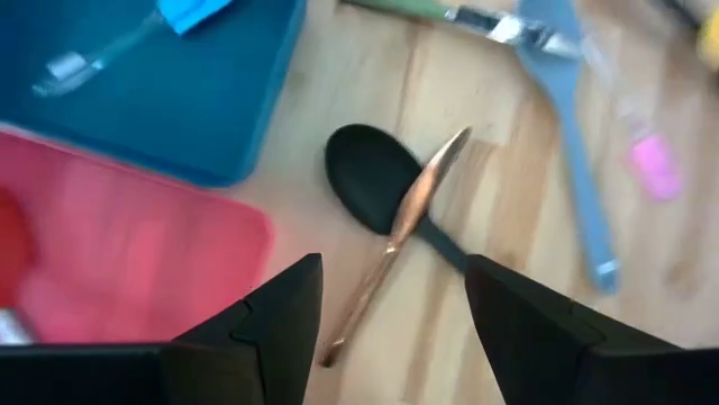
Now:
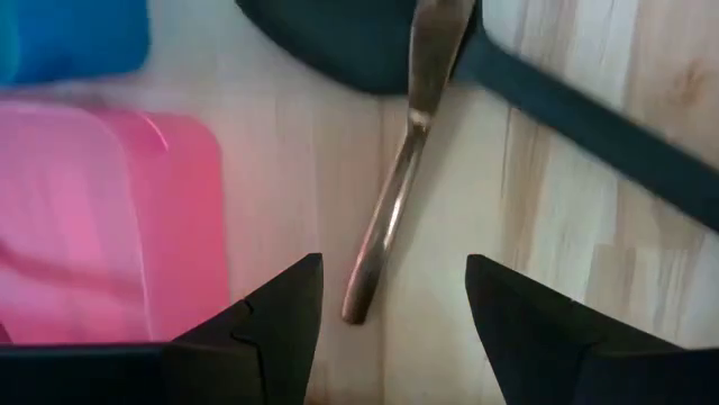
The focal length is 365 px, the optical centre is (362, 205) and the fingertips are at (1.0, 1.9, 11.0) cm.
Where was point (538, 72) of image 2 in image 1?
[449, 239]
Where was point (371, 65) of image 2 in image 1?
[377, 218]
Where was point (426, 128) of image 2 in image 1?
[395, 254]
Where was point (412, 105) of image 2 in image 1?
[391, 242]
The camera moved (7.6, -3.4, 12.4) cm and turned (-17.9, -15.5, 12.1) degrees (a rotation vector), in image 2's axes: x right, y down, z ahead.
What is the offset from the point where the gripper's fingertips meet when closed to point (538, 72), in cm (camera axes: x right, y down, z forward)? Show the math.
Same point in image 1: (449, 239)
Lens distortion: small, but there's too little parallax to triangulate reliably
Depth ≈ 13.7 cm
Right of the camera = (x − centre x) × depth / focal length = (538 − 362) × 13.7 / 365 = 6.6 cm
Down from the camera = (y − centre y) × depth / focal length = (72 − 205) × 13.7 / 365 = -5.0 cm
From the fingertips = (right, down, depth) − fingertips = (6.6, -5.0, 13.7) − (1.0, 1.9, 11.0) = (5.6, -6.9, 2.7) cm
Would the fingertips close on that exact spot? no
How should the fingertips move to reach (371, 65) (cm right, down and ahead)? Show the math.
Same point in image 1: (377, 218)
Lens distortion: small
Without the rotation = (377, 218) rotated by (17.9, 15.5, -12.1) degrees = (472, 84)
Disparity in x = 472 − 371 = 101 px
Pixels from centre = 472 − 362 = 110 px
Depth = (focal length × move right − pixels from centre × move ahead) / disparity = (365 × 7.6 − 110 × 12.4) / 101 = (2774 − 1364) / 101 = 1410 / 101 = 14.0 cm
Right of the camera = (x − centre x) × depth / focal length = (371 − 362) × 14.0 / 365 = 0.3 cm
Down from the camera = (y − centre y) × depth / focal length = (65 − 205) × 14.0 / 365 = -5.4 cm
From the fingertips = (right, down, depth) − fingertips = (0.3, -5.4, 14.0) − (1.0, 1.9, 11.0) = (-0.7, -7.3, 3.0) cm
Would the fingertips close on that exact spot? no
